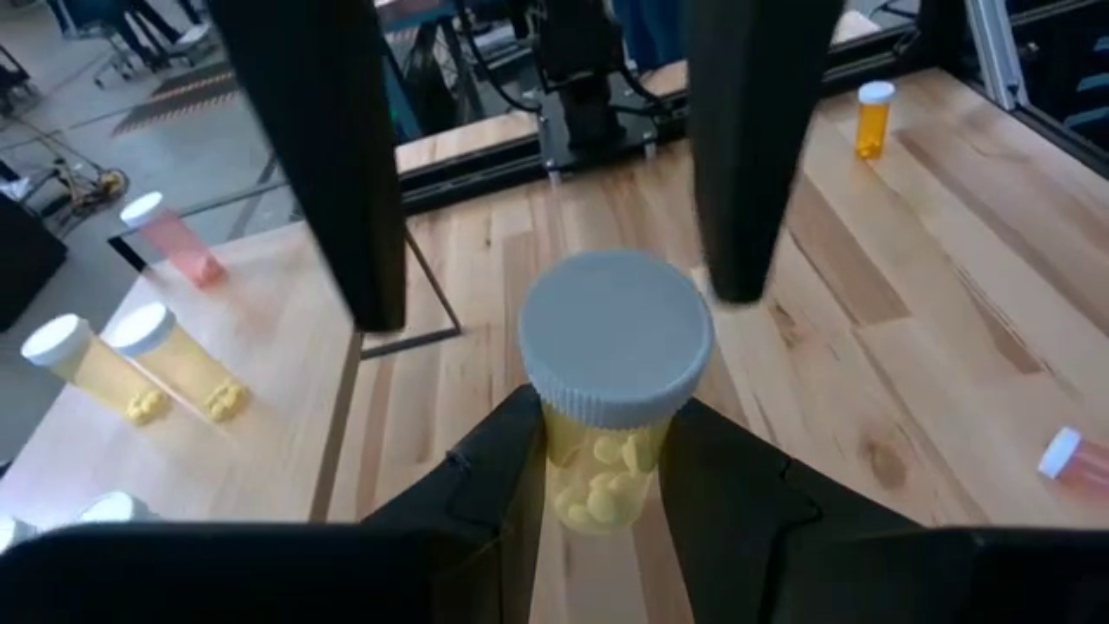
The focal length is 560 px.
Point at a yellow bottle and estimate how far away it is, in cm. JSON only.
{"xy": [612, 390], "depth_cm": 7.2}
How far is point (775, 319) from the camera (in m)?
0.414
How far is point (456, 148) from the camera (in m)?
0.717
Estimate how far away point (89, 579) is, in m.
0.034
